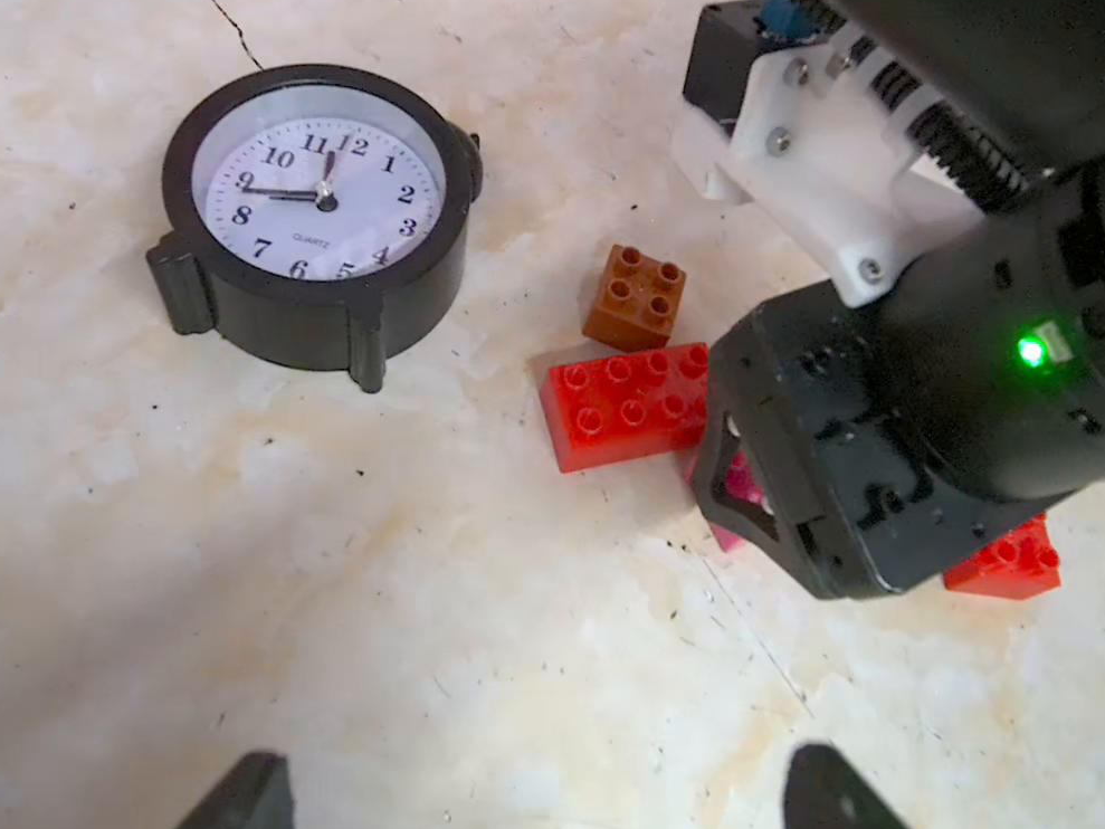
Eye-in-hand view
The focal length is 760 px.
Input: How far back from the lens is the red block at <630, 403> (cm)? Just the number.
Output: 26.2
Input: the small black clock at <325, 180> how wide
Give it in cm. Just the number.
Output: 10.4
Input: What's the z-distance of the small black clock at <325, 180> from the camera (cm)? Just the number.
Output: 27.8
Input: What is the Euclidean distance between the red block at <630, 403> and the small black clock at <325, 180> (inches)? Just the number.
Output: 5.3
